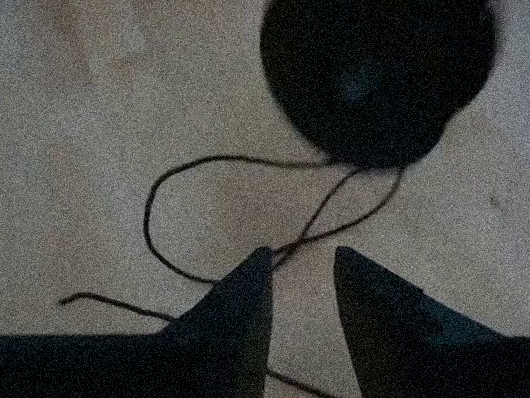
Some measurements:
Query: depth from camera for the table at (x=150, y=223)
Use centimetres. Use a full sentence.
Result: The distance from the camera to the table at (x=150, y=223) is 19.9 centimetres.
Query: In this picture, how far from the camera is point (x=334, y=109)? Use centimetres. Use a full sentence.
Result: Seen from the camera, point (x=334, y=109) lies at a depth of 11.1 centimetres.
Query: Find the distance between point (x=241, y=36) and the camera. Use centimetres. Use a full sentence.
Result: Looking through the camera, point (x=241, y=36) is about 26.2 centimetres away.
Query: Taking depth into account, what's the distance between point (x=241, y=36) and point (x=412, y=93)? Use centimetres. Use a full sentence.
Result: The distance of point (x=241, y=36) from point (x=412, y=93) is about 19.3 centimetres.
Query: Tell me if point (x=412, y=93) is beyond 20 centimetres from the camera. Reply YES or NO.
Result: NO
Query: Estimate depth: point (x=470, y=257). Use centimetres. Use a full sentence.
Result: The depth at point (x=470, y=257) is 18.0 centimetres.
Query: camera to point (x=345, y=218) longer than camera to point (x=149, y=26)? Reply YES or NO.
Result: NO
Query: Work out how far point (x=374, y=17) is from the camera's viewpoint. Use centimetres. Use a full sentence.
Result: From where the picture was taken, point (x=374, y=17) is about 9.5 centimetres away.
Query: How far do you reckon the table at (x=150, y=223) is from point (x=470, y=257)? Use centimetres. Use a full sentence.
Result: Measured point to point, the table at (x=150, y=223) and point (x=470, y=257) are 17.0 centimetres apart.
